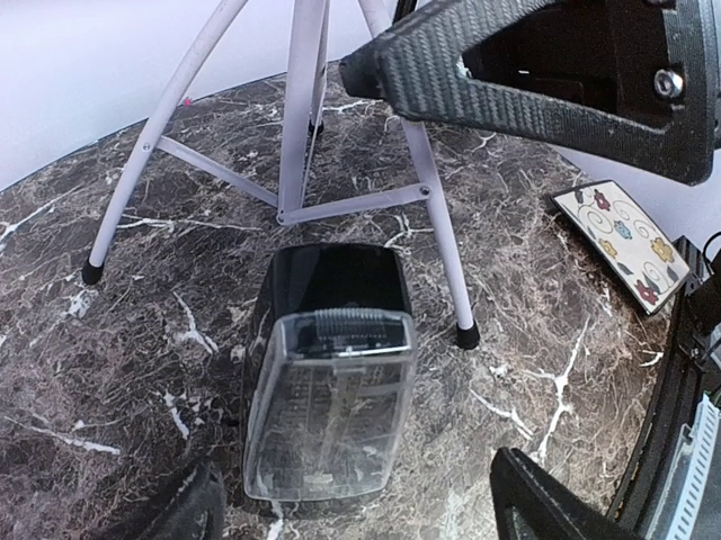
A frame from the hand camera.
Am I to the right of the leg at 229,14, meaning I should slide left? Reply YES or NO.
YES.

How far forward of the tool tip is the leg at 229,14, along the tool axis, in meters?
0.159 m.

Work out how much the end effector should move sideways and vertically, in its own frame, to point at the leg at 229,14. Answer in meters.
Left by 0.073 m, up by 0.148 m.

